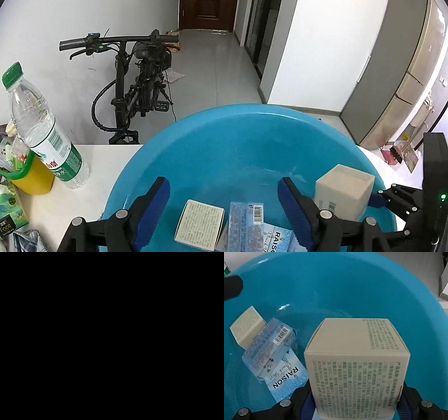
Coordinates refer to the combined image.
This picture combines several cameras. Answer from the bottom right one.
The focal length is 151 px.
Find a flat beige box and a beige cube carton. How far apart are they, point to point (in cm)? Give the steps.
Flat beige box: pixel (247, 323), depth ≈ 17.3 cm
Beige cube carton: pixel (357, 364), depth ≈ 7.9 cm
Gap across the image ≈ 15.6 cm
Depth gap = 17.3 - 7.9 = 9.4 cm
Distance = √(gap across the image² + depth gap²) = √(15.6² + 9.4²) = 18.2 cm
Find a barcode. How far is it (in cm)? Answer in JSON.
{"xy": [281, 335], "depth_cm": 17.1}
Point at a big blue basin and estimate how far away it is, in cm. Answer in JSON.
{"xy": [378, 269], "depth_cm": 16.3}
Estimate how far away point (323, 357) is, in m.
0.078
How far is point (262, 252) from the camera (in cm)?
72.9
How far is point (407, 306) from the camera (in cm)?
14.7
